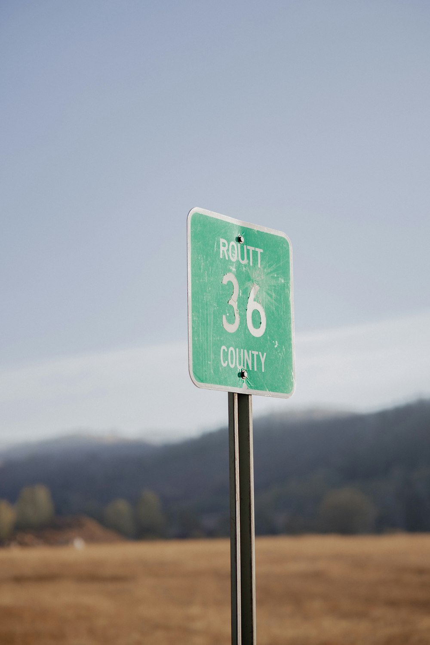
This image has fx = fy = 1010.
### is the white sign border closer than 500 centimetres to the camera
yes

### Is distance camera to pixel (267, 296) smaller than 620 centimetres?
yes

### Compute the depth of pixel (208, 345) in camera coordinates. Round it. Write numbers in words.
two hundred fifty-two centimetres

